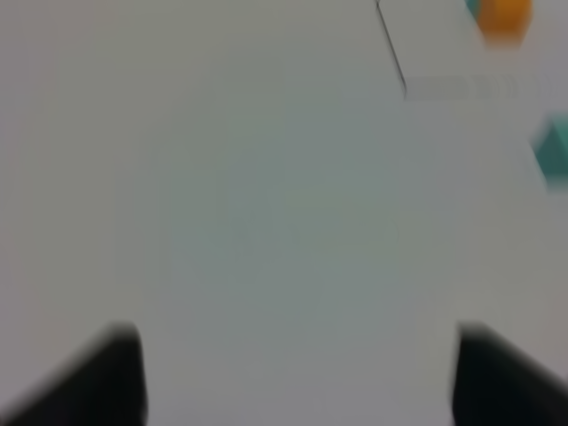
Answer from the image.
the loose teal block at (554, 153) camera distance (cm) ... 42
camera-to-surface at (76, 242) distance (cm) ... 37
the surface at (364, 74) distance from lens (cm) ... 51
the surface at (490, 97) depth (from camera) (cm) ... 49
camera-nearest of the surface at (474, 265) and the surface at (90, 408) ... surface at (90, 408)
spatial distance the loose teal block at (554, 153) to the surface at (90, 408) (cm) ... 46
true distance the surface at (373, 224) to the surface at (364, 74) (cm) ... 21
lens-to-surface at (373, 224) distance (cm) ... 39
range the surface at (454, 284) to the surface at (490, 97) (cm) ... 24
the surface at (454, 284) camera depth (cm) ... 36
